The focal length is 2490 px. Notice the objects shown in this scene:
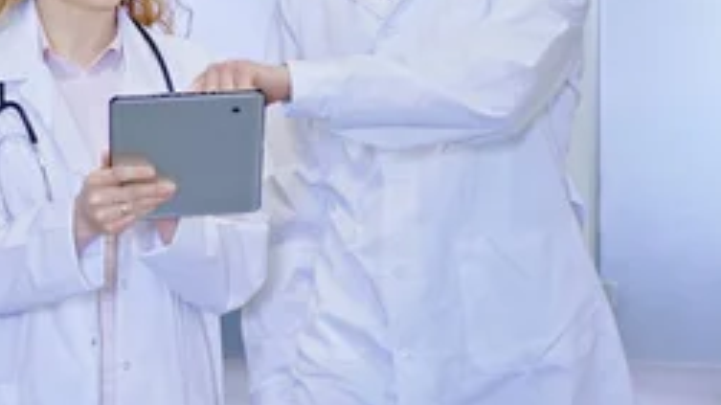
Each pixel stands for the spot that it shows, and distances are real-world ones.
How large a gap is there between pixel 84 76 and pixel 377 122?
378 mm

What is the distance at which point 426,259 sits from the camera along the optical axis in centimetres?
266

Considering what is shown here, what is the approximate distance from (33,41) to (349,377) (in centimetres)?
50

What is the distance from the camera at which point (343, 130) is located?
8.47 ft

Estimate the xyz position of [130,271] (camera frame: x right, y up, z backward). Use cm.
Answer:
(-25, -7, -267)

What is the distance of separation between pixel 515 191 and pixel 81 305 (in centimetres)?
48

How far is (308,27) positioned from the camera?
2809 millimetres

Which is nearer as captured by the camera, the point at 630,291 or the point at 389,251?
the point at 389,251

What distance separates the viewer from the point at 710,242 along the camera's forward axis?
30.6 feet

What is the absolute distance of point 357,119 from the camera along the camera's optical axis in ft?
8.37

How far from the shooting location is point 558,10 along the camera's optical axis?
2666 mm

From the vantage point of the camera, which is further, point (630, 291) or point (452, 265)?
point (630, 291)

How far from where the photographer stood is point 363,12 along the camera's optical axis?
2752mm

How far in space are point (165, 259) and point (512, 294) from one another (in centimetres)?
38

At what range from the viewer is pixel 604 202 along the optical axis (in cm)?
934

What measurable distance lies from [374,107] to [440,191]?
0.17 metres

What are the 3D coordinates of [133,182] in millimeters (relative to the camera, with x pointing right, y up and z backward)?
(-227, 20, -2481)

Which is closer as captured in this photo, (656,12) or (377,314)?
(377,314)

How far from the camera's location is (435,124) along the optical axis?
258 cm

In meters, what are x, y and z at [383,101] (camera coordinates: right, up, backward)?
(0.02, 0.10, -2.55)

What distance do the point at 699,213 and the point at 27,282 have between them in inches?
272
